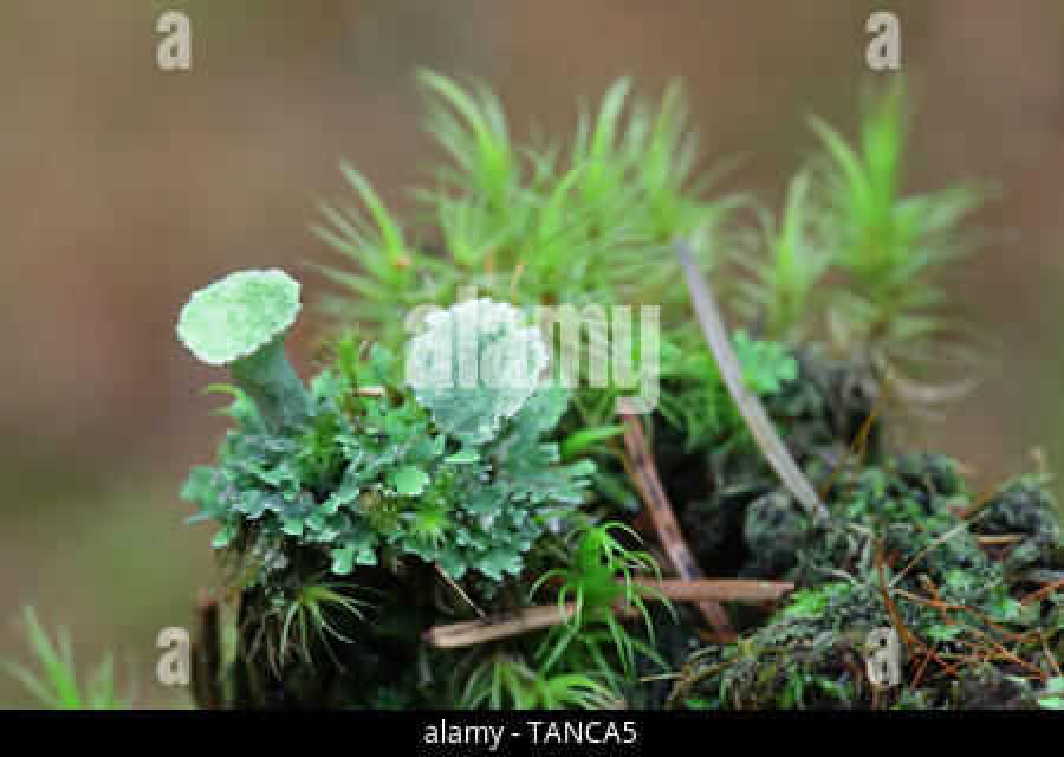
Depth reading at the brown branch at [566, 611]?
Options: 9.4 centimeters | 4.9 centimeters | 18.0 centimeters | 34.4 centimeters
9.4 centimeters
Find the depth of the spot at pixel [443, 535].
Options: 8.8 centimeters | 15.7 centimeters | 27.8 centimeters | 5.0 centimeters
8.8 centimeters
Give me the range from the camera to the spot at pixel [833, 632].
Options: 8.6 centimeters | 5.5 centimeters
8.6 centimeters
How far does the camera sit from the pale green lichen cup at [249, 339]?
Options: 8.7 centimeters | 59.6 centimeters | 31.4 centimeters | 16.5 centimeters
8.7 centimeters
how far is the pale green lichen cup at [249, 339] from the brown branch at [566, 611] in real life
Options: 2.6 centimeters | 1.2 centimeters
2.6 centimeters
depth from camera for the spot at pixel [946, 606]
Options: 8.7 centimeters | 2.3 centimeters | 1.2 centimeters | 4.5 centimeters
8.7 centimeters
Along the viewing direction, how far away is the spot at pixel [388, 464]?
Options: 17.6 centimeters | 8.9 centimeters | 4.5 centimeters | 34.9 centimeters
8.9 centimeters
